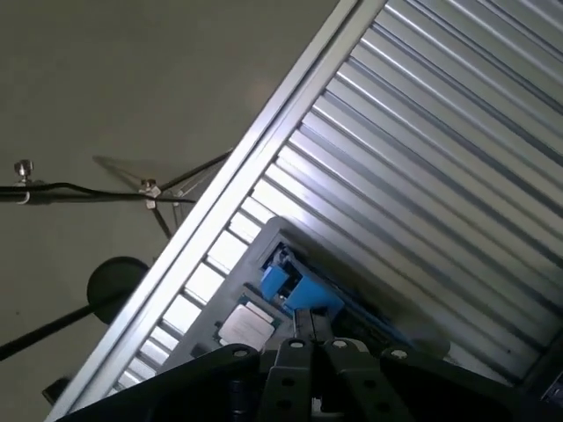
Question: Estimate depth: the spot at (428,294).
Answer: 33.6 centimetres

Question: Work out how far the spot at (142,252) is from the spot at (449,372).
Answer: 117.3 centimetres

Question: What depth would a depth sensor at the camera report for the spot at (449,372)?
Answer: 10.3 centimetres

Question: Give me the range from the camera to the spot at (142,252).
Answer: 115.7 centimetres

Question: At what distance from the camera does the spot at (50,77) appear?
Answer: 115.7 centimetres

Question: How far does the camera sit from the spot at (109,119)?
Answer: 115.5 centimetres

